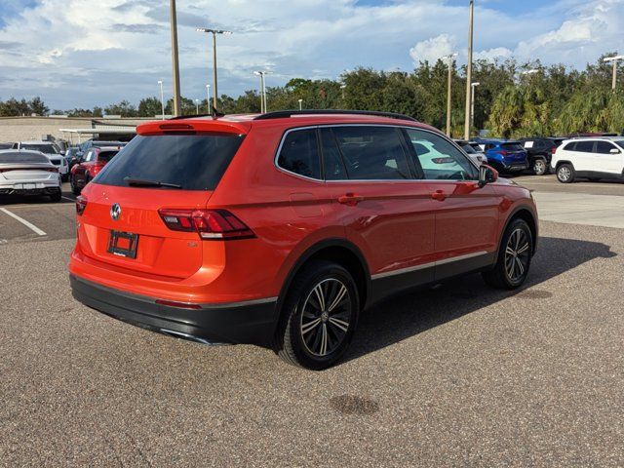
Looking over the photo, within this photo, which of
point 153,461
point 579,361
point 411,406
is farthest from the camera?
point 579,361

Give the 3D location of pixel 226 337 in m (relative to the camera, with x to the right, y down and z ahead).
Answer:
(-0.52, 0.63, 3.64)

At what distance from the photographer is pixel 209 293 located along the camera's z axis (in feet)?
11.7

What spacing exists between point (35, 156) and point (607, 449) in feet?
51.1

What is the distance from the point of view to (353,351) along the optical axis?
4574mm

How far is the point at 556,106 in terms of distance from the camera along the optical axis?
46.5m

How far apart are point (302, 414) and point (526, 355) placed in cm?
187

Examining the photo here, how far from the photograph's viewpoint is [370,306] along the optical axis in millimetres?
4605

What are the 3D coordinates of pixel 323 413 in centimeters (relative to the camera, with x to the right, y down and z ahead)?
(7, 106, 354)

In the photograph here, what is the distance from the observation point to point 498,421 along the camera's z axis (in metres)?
3.42

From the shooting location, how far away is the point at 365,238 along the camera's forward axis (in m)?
4.34

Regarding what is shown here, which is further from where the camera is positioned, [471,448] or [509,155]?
[509,155]

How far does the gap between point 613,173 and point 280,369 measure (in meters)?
20.0

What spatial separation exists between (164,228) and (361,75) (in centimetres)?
5886

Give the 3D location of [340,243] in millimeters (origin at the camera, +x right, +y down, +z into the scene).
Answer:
(199, 64, 4141)

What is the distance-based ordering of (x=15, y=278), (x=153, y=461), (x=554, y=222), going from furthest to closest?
(x=554, y=222)
(x=15, y=278)
(x=153, y=461)

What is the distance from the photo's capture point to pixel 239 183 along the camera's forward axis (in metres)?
3.63

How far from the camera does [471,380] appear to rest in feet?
13.1

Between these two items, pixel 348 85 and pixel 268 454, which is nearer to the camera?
pixel 268 454

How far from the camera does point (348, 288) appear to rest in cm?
431

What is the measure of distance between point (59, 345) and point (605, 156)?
20.8 meters

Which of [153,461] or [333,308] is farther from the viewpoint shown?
[333,308]

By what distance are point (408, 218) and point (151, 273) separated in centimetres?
205
